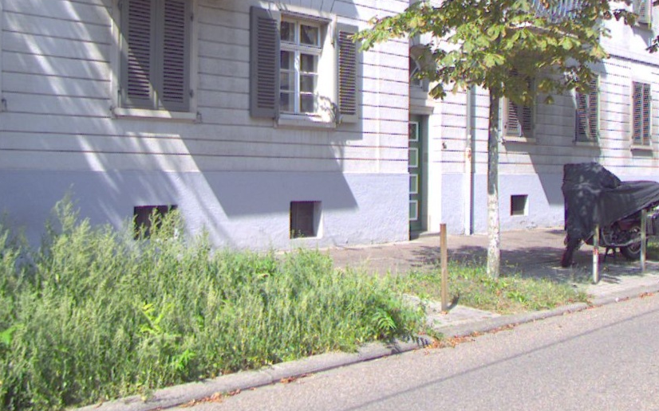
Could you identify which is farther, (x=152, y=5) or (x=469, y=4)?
(x=152, y=5)

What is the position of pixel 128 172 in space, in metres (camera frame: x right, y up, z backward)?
(-2.77, 0.43, -10.65)

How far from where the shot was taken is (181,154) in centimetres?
1133

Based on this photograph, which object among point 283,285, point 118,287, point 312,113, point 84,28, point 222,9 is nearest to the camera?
point 118,287

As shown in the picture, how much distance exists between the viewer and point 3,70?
9.27 meters

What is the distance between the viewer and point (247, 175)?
12.2m

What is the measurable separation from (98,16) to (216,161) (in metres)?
2.77

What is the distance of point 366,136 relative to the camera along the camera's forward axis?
563 inches

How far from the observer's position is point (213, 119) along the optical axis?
1173 centimetres

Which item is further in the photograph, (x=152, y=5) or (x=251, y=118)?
(x=251, y=118)

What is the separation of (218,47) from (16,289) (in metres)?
6.55

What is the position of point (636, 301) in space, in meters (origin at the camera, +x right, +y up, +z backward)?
(3.46, -1.04, -9.58)

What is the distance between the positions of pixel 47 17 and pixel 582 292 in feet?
23.8

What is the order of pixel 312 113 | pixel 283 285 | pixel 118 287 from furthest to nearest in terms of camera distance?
1. pixel 312 113
2. pixel 283 285
3. pixel 118 287

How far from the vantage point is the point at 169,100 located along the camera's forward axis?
1107 cm

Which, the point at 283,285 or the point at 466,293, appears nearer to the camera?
the point at 283,285

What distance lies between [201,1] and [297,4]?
1.99 meters

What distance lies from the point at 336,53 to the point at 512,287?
5727 millimetres

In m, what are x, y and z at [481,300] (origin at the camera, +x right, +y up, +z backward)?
(1.64, -1.00, -9.01)

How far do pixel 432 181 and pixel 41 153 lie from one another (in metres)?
8.91

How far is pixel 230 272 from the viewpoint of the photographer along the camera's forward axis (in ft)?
22.4

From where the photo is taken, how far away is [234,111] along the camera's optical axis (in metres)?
12.0

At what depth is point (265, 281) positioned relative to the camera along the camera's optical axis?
7.24 metres
